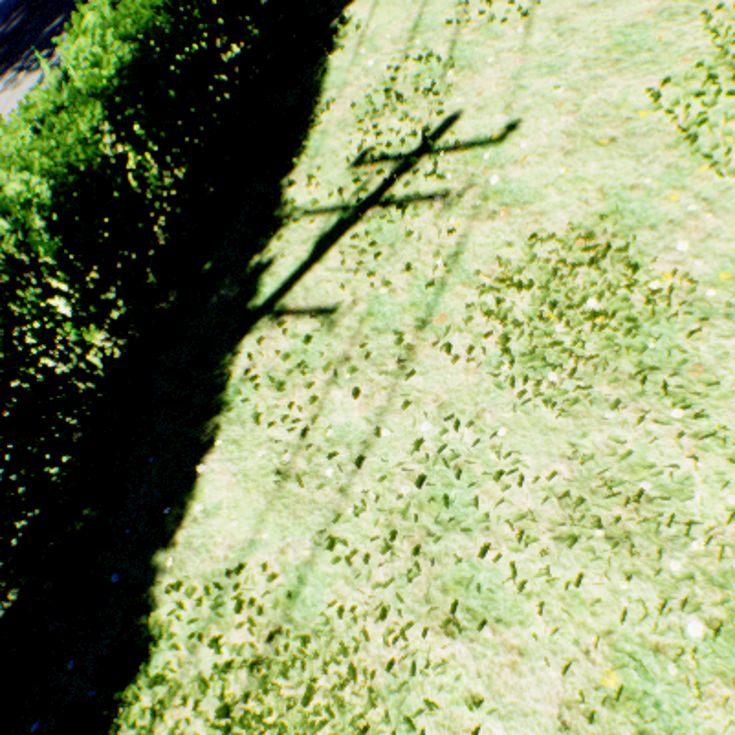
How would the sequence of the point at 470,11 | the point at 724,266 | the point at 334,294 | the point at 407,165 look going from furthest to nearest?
1. the point at 470,11
2. the point at 407,165
3. the point at 334,294
4. the point at 724,266

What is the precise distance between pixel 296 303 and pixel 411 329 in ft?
5.34

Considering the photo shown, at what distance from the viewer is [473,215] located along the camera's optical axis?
20.2 ft

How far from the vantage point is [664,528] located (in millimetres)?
3494

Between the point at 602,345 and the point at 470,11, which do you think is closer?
the point at 602,345

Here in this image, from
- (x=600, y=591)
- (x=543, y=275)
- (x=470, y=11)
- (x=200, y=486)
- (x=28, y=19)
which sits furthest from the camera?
(x=28, y=19)

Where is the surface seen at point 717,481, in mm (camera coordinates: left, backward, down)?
(-2276, -3507, 731)

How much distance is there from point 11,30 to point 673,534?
81.6 ft

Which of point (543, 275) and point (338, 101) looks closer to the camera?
point (543, 275)

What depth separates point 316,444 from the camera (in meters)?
5.38

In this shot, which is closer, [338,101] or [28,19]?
[338,101]

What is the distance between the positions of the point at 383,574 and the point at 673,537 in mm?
2075

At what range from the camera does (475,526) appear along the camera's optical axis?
4147 millimetres

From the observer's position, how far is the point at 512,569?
3.77m

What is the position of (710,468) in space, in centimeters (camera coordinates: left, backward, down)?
(-226, -358, 66)

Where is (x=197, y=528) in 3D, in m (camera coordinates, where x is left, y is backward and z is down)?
(1.55, -5.49, 1.52)

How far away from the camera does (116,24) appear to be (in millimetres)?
7923

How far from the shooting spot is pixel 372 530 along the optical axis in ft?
15.0

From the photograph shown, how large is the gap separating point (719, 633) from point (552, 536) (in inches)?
45.6

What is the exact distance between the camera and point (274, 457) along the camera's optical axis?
5.54 meters

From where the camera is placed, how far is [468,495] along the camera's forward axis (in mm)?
4326

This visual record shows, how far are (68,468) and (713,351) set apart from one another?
583 centimetres

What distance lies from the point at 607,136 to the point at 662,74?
898mm
